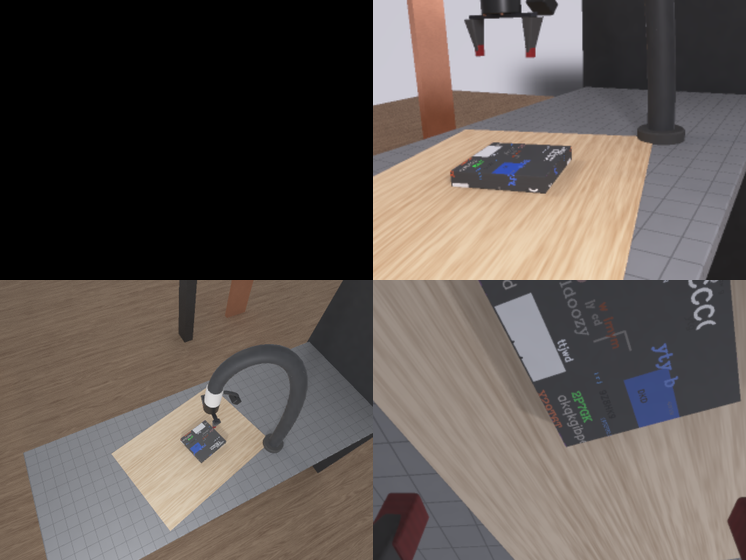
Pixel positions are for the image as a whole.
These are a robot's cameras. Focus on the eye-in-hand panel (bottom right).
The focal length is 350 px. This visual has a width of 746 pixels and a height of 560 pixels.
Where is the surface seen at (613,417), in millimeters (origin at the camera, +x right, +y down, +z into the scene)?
(42, -2, 275)

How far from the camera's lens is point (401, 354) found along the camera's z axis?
0.278m

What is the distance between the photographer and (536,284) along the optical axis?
0.216m

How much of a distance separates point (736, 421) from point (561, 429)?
153mm

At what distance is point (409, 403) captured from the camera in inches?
12.12

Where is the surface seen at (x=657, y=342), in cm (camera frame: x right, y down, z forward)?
(6.5, -5.2, 23.4)

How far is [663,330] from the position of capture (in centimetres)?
22.9

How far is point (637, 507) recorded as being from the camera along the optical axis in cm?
38.1

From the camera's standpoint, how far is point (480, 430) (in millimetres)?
323

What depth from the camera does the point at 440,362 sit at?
280 mm

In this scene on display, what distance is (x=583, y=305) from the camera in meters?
0.222

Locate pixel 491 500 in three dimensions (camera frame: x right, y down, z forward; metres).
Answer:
(-0.073, 0.087, 0.384)

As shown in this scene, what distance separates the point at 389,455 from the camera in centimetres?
35.1
